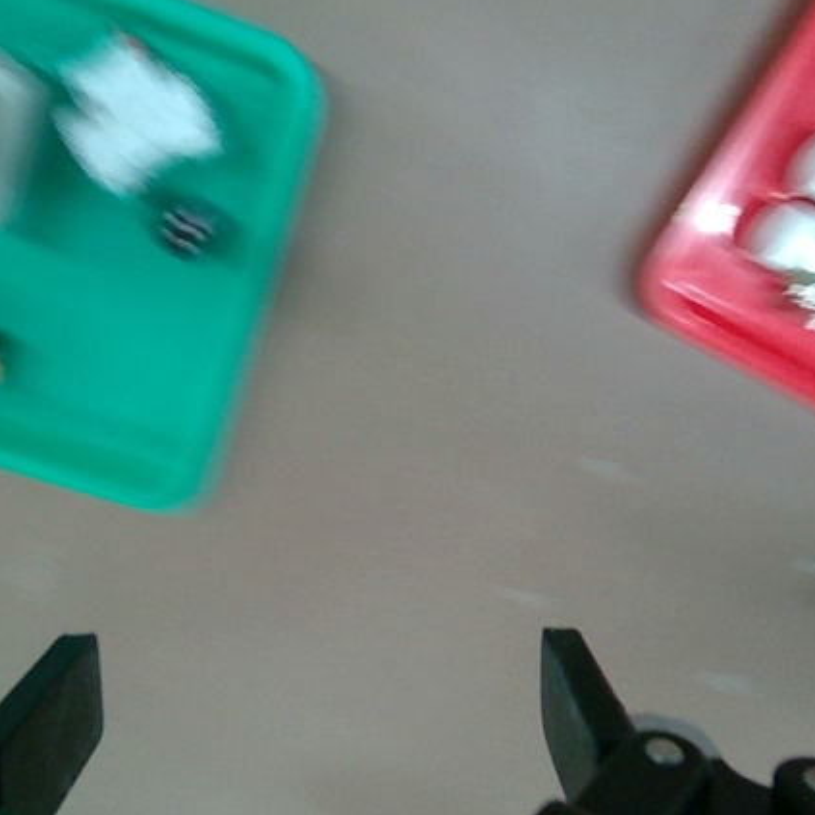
Input: Estimate how far the green tray seen at column 131, row 336 sits to the left or right of the gripper tips. Give it in cm. Tell me briefly.
Output: Should be 15.8 centimetres to the left.
Input: how far till the fingertips are even with the green tray seen at column 131, row 336
Give it in cm. Answer in a sentence.
Output: That'd be 36.1 centimetres.
Input: According to the camera on the gripper, do we move up or down to point at the green tray seen at column 131, row 336? Answer in a sentence.
Output: The gripper should go up.
